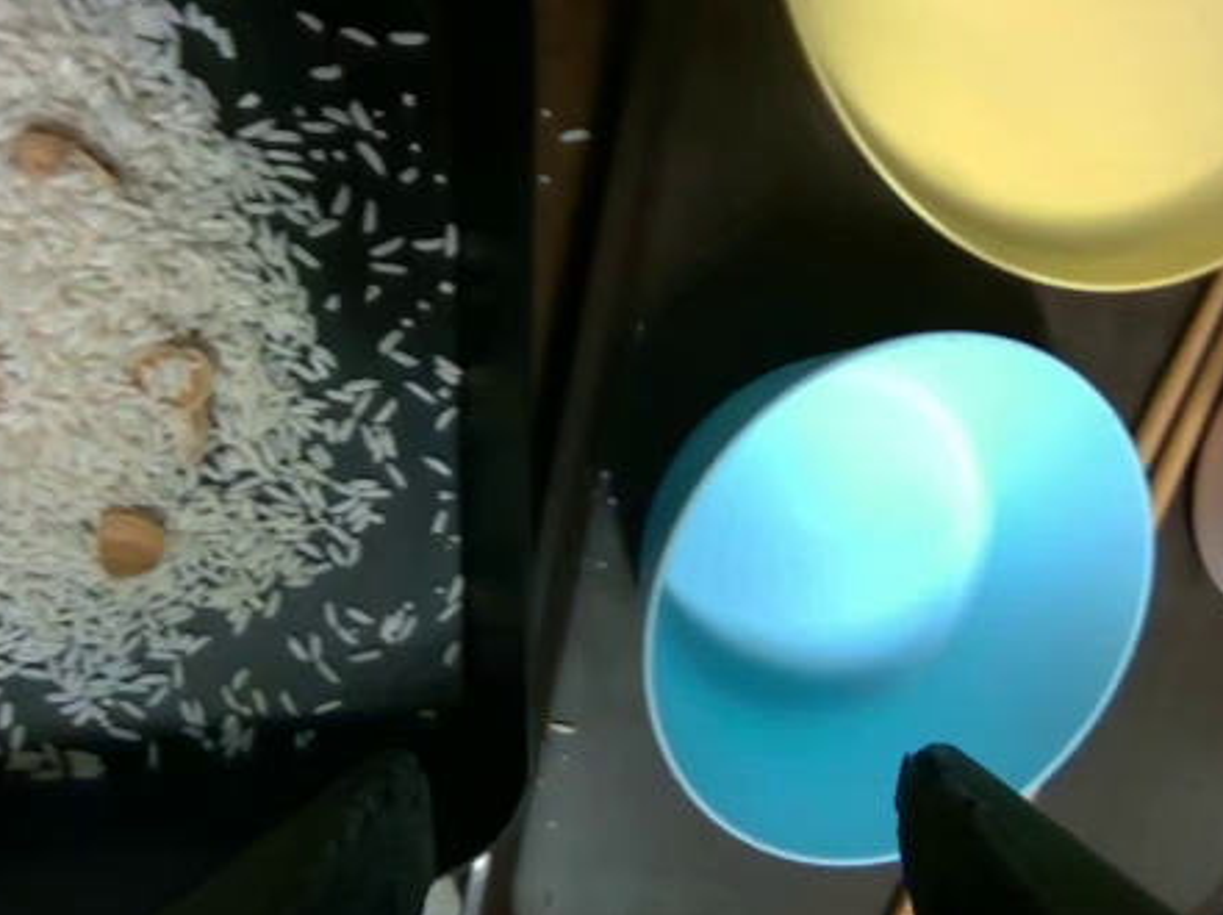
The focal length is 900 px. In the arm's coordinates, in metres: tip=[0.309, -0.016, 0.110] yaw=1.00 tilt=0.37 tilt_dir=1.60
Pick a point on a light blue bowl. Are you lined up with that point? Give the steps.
Light blue bowl: at (902, 519)
Spot straight below the gripper: (523, 550)
Error right in the image ~ 0.104 m
Error up in the image ~ -0.012 m (measured parallel to the ground, though from here the point appears above the landing spot)
Image right, in the arm's axes = (cos(yaw), sin(yaw)) = (cos(1.00), sin(1.00)) = (0.540, 0.841)
Image up, in the arm's axes = (-sin(yaw), cos(yaw)) = (-0.841, 0.540)
Move = error right * image right + error up * image up = 0.104 * (0.540, 0.841) + (-0.012) * (-0.841, 0.540) = (0.066, 0.081) m
Goal = tip + move = (0.309, -0.016) + (0.066, 0.081) = (0.375, 0.065) m
Length of the move = sqrt(0.066**2 + 0.081**2) = 0.104 m
Lined up (within 0.02 m)? 0.104 >= 0.02, so no
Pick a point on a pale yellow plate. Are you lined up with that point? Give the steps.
Pale yellow plate: at (1110, 123)
Spot straight below the gripper: (523, 550)
Error right in the image ~ 0.153 m
Error up in the image ~ 0.088 m
Image right, in the arm's axes = (cos(yaw), sin(yaw)) = (cos(1.00), sin(1.00)) = (0.540, 0.841)
Image up, in the arm's axes = (-sin(yaw), cos(yaw)) = (-0.841, 0.540)
Move = error right * image right + error up * image up = 0.153 * (0.540, 0.841) + 0.088 * (-0.841, 0.540) = (0.009, 0.176) m
Goal = tip + move = (0.309, -0.016) + (0.009, 0.176) = (0.318, 0.160) m
Length of the move = sqrt(0.009**2 + 0.176**2) = 0.176 m
Lined up (within 0.02 m)? 0.176 >= 0.02, so no
